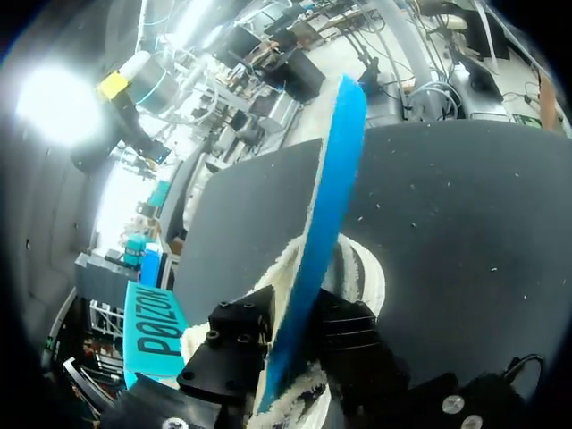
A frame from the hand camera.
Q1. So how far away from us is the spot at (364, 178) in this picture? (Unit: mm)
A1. 168 millimetres

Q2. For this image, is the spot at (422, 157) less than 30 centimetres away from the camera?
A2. yes

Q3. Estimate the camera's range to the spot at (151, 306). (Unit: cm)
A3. 32.7 centimetres

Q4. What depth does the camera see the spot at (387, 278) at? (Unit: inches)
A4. 4.9 inches

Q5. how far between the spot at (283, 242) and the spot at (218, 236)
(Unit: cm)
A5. 18.8 centimetres

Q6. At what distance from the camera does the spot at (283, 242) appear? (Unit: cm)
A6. 21.4 centimetres

